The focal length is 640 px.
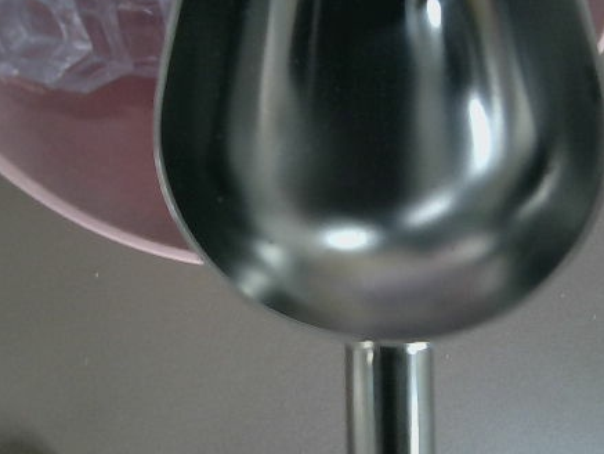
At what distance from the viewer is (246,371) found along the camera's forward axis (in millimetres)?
290

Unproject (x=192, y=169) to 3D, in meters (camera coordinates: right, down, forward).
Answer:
(-0.022, -0.012, 0.130)

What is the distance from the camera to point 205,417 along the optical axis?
0.960ft

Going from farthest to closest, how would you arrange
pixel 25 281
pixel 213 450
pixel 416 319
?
1. pixel 213 450
2. pixel 25 281
3. pixel 416 319

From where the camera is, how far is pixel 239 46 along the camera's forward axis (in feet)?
0.462

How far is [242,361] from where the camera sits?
0.945 ft

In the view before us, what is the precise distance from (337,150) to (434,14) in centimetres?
4.0

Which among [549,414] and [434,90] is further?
[549,414]

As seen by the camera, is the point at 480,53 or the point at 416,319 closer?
the point at 416,319

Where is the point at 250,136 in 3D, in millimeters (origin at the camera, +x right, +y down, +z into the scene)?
(-11, -20, 139)

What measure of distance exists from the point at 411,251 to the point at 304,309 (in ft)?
0.092

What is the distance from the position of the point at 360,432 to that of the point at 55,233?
0.193 metres

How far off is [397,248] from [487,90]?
0.044 m

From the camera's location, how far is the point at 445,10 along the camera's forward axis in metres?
0.147

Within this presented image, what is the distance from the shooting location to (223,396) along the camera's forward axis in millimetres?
291

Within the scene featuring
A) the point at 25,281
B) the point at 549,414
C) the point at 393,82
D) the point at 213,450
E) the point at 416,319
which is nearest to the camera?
the point at 416,319

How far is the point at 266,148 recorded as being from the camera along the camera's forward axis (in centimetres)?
14.0

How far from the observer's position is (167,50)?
0.128m

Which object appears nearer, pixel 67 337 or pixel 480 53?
pixel 480 53

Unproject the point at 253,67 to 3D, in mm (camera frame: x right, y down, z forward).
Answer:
(-11, -36, 142)

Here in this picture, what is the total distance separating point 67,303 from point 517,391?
0.215 meters

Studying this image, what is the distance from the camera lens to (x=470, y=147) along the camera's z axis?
0.144 metres
